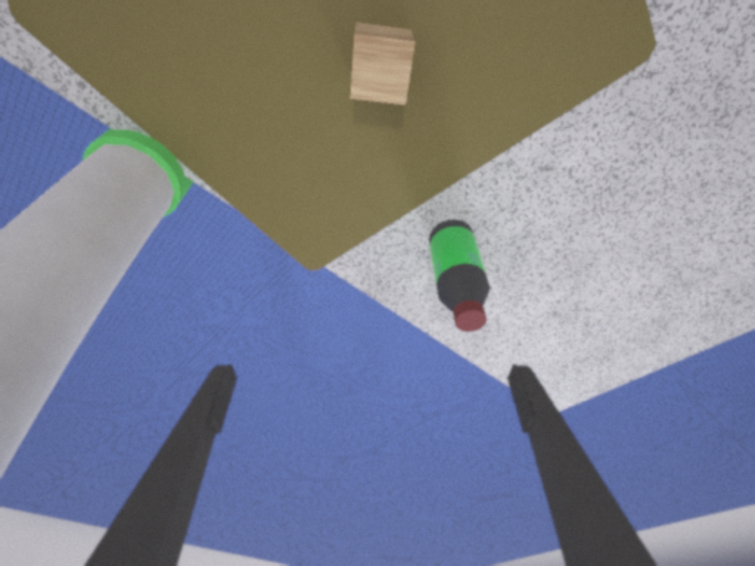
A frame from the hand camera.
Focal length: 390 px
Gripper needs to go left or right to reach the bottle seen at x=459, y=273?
right

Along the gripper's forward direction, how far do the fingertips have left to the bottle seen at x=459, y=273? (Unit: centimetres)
21.4 cm

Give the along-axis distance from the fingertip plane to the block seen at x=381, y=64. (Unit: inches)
10.2 in

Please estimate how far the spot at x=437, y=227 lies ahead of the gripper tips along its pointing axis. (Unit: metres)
0.301 m

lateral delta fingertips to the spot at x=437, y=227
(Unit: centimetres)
7.1 cm right

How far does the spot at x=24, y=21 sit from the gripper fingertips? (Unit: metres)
0.419 m

